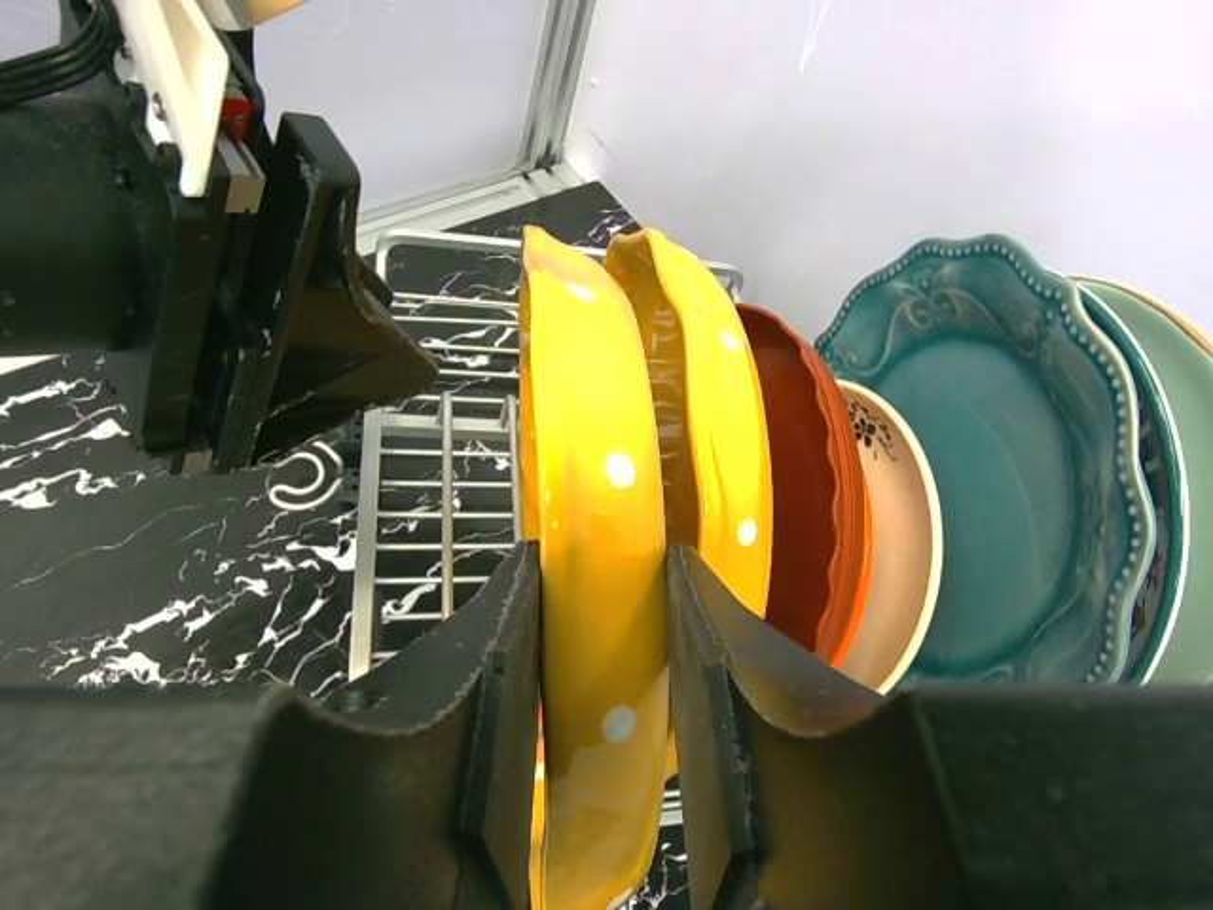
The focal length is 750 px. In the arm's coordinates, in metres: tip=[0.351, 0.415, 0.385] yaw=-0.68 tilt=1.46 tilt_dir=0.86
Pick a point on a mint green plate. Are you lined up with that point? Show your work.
Mint green plate: at (1177, 355)
Going straight down, the gripper lands at: (605, 559)
Gap right in the image ~ 0.193 m
Gap up in the image ~ 0.094 m
Image right, in the arm's axes = (cos(yaw), sin(yaw)) = (cos(-0.68), sin(-0.68)) = (0.778, -0.629)
Image up, in the arm's axes = (-sin(yaw), cos(yaw)) = (0.629, 0.778)
Move = gap right * image right + gap up * image up = 0.193 * (0.778, -0.629) + 0.094 * (0.629, 0.778) = (0.209, -0.048) m
New position = tip + move = (0.351, 0.415) + (0.209, -0.048) = (0.560, 0.367) m
Length of the move = sqrt(0.209**2 + (-0.048)**2) = 0.214 m
Lined up (within 0.02 m)? 0.214 >= 0.02, so no
